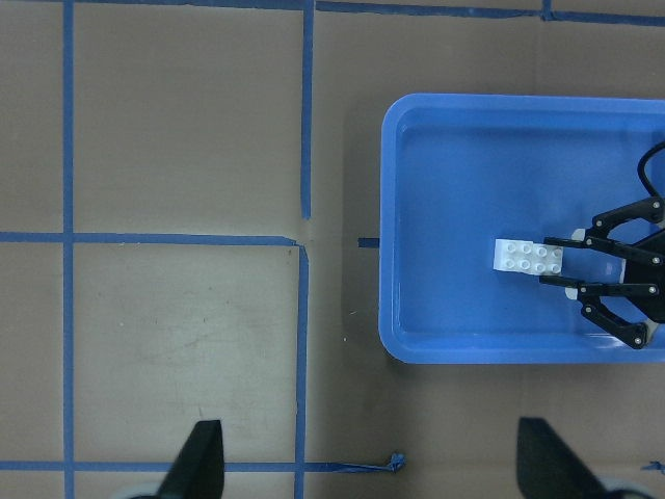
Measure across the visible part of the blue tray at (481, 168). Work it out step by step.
True size ≈ 25.6 cm
Edge pixels: (522, 97), (522, 362)
Apparent size = 362 − 97 = 265 px
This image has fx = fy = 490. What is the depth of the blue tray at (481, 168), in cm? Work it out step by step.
Distance = focal length × true size ÷ apparent size = 490 × 25.6 ÷ 265 = 47.3 cm
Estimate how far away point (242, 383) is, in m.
0.506
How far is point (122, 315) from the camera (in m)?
0.496
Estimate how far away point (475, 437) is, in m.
0.520
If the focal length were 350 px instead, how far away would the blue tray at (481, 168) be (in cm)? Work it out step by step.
Distance = focal length × true size ÷ apparent size = 350 × 25.6 ÷ 265 = 33.8 cm
